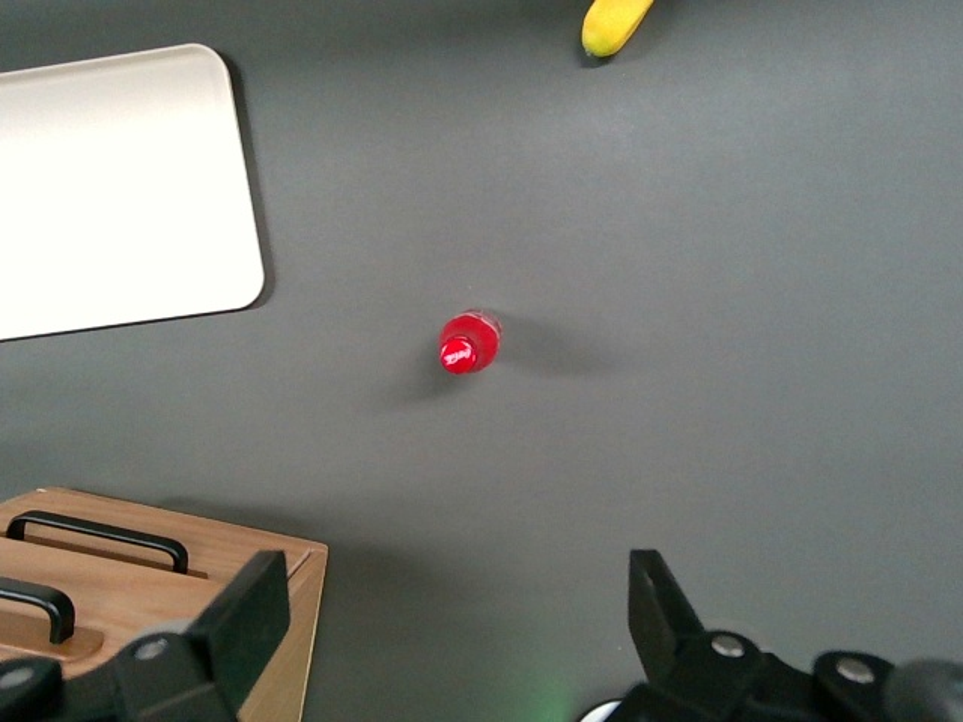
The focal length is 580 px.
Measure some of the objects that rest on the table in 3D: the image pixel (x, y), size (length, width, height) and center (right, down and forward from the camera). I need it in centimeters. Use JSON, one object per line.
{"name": "red bottle", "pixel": [470, 342], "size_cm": [4.7, 4.5, 15.3], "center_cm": [-0.8, -2.1, 52.9]}

